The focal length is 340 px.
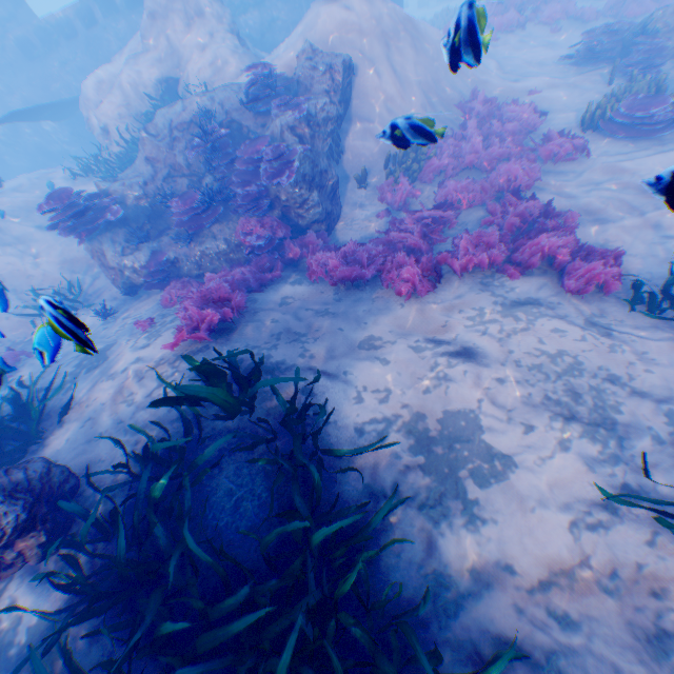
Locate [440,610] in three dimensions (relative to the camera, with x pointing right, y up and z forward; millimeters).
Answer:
(1046, -2756, 3398)

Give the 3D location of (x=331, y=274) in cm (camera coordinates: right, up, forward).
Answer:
(-12, 128, 691)

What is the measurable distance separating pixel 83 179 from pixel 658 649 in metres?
18.7

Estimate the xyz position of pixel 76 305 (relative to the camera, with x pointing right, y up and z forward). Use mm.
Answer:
(-7988, 952, 10328)

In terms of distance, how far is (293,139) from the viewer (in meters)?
8.66

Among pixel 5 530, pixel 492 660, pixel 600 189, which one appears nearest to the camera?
pixel 492 660

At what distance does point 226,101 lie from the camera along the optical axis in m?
10.1

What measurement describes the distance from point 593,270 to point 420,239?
3.24 metres

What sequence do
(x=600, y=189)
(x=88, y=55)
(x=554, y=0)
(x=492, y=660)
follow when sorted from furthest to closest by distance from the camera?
1. (x=88, y=55)
2. (x=554, y=0)
3. (x=600, y=189)
4. (x=492, y=660)

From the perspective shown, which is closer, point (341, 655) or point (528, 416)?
point (341, 655)

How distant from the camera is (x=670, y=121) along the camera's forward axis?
866cm

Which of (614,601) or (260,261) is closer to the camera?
(614,601)

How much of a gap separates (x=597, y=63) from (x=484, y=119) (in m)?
5.26

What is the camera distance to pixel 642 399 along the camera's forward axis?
4.39 m

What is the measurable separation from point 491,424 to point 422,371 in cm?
119

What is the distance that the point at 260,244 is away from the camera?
8.04m

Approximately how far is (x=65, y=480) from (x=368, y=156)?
35.1 feet

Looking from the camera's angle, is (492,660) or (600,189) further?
(600,189)

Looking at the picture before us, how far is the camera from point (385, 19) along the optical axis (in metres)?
10.3

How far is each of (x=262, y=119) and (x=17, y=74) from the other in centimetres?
1960

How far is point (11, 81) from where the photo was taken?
61.5 feet

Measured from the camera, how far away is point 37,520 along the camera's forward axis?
12.8ft

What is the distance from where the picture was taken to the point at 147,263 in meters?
8.97
